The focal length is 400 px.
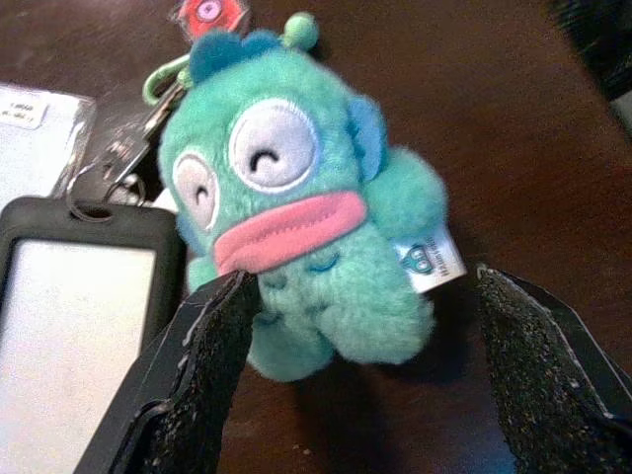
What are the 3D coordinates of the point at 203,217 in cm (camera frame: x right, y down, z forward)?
(-3.0, -0.4, 10.7)

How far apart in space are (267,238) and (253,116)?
0.030m

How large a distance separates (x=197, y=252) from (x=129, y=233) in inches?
1.25

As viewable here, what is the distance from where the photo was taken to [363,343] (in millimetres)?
97

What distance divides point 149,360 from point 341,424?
0.249ft

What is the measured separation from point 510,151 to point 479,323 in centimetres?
6.0

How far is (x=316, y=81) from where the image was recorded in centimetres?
10.5

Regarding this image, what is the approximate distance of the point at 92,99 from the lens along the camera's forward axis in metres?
0.160

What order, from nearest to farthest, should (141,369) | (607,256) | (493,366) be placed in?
(141,369) < (493,366) < (607,256)

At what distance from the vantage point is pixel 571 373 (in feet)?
0.222

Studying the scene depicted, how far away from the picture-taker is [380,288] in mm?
96

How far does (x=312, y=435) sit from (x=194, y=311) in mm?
69

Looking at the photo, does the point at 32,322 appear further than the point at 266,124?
Yes

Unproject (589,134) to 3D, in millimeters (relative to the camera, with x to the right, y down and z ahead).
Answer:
(92, -33, 135)

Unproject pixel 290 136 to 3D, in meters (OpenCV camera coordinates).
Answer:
(-0.006, -0.024, 0.098)

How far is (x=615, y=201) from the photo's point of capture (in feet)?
0.423

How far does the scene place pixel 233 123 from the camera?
0.328ft

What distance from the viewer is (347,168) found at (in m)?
0.101

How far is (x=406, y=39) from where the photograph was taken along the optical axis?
0.154 metres

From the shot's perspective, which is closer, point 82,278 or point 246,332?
point 246,332

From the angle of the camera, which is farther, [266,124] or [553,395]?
[266,124]

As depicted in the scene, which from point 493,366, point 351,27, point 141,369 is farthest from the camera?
point 351,27

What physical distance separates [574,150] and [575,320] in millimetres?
84
